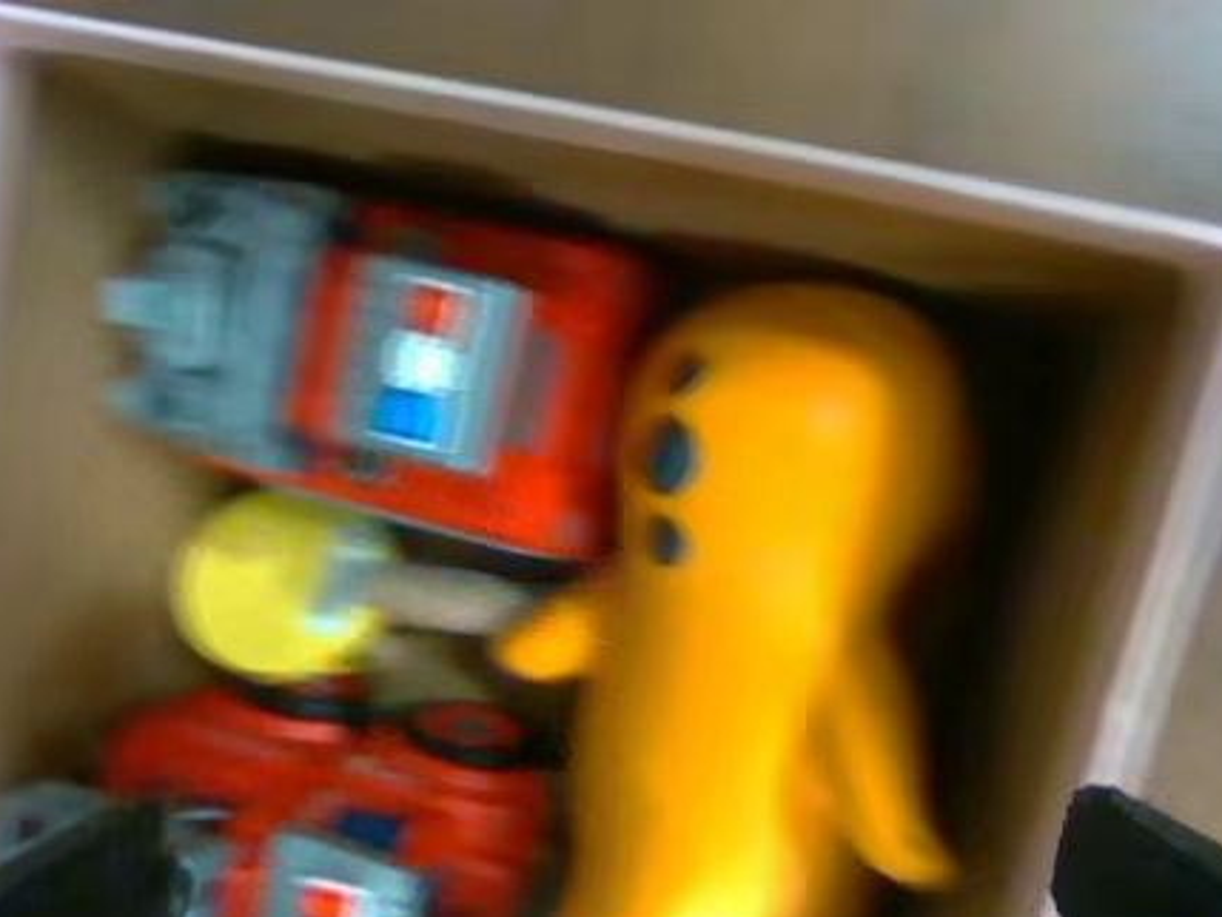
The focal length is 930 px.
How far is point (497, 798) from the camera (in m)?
0.199
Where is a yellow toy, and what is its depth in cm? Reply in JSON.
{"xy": [747, 750], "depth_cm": 15.9}
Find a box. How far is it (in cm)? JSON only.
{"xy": [1126, 428], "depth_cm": 13.7}
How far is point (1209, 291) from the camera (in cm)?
11.8
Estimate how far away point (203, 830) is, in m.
0.179
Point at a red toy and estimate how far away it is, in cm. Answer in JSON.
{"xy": [474, 314], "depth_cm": 15.8}
